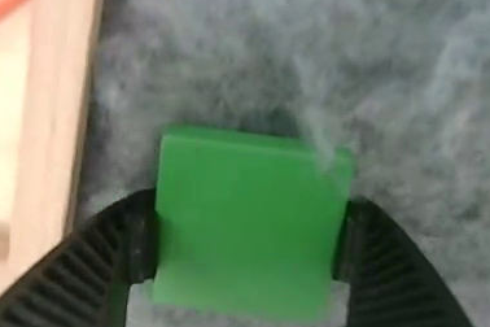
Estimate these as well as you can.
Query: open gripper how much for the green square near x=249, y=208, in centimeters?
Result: 3.5
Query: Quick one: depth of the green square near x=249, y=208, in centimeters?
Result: 11.4
